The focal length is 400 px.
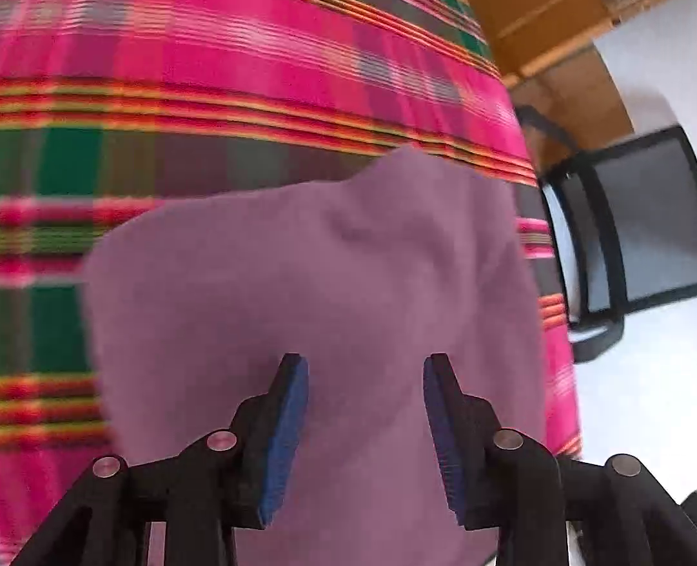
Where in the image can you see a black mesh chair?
[649, 225]

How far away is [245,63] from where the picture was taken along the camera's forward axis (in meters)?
0.215

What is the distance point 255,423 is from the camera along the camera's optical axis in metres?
0.089

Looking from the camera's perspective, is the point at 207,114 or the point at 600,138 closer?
the point at 207,114

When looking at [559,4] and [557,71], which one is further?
[557,71]

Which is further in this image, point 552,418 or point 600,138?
point 600,138

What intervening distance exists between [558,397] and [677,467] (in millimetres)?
885

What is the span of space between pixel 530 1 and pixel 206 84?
964 mm

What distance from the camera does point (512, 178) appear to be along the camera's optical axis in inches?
14.37

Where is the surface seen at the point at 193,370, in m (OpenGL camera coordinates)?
(-0.062, -0.035, -0.146)

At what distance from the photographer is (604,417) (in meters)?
0.924

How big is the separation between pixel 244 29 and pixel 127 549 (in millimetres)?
275

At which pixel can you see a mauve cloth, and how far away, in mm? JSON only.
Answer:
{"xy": [307, 296], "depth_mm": 169}

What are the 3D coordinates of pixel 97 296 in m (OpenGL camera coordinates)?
(-0.103, -0.007, -0.139)

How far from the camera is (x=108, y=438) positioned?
0.456 feet

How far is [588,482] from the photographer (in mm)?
66

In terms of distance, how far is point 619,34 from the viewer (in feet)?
2.354

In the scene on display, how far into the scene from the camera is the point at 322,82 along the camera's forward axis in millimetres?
247
